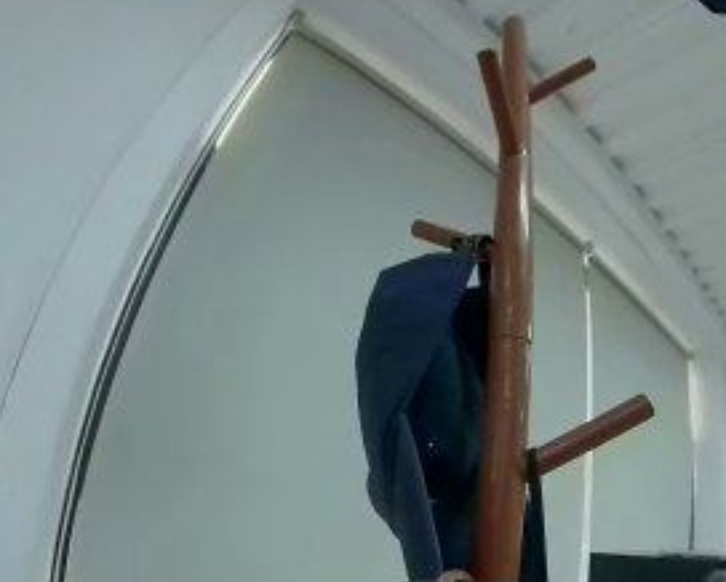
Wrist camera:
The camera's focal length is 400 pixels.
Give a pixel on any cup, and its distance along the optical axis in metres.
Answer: No cup in view
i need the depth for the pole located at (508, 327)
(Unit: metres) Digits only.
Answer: 0.28
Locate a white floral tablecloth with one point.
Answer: No white floral tablecloth visible
